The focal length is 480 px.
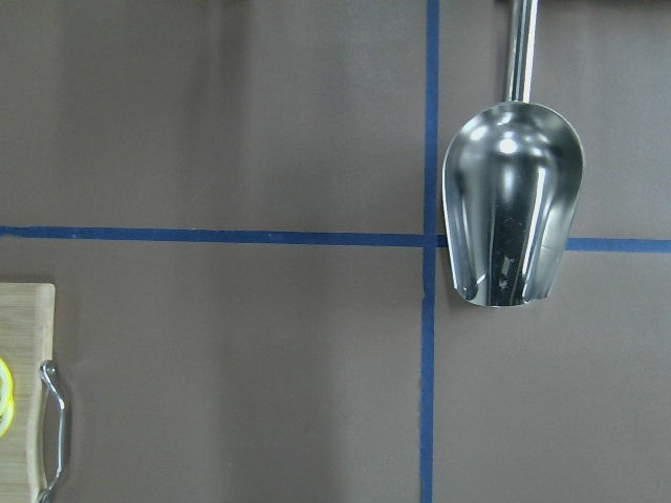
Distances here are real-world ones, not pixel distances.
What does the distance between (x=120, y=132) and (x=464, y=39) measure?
0.291 meters

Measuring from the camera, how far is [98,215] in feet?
1.305

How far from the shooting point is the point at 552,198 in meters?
0.347

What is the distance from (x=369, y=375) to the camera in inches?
14.87

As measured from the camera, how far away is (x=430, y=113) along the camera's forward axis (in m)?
0.387

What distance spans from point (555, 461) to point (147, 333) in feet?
1.087

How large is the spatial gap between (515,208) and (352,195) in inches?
4.82

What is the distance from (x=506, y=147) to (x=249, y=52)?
0.720 feet

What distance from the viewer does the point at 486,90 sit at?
1.265 feet

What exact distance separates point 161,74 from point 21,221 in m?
0.169

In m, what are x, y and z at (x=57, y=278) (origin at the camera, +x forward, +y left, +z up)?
(0.396, 0.229, -0.023)

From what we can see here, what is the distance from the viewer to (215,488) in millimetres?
379

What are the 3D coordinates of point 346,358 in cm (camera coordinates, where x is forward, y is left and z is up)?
(37.9, -0.8, -8.5)

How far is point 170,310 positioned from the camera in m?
0.390

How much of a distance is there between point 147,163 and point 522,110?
0.959 feet

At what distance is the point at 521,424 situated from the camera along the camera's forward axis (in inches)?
14.52

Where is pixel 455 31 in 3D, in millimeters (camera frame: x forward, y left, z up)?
(390, -96, 176)

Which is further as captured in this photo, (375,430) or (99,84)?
(99,84)

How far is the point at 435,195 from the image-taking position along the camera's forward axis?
0.383 m

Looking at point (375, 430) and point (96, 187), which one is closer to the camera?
point (375, 430)
